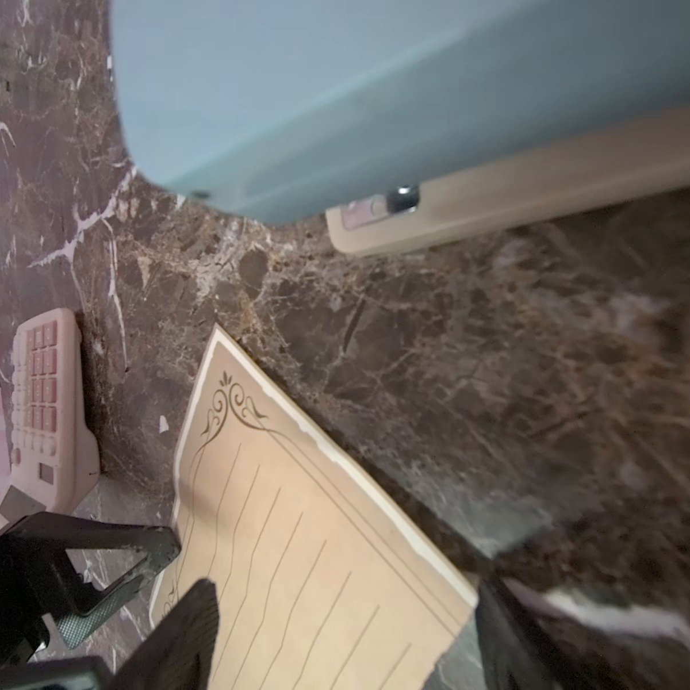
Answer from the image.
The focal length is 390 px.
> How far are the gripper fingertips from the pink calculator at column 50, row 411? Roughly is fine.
23 centimetres.
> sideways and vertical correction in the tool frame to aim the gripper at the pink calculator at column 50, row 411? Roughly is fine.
Left by 18 centimetres, down by 6 centimetres.
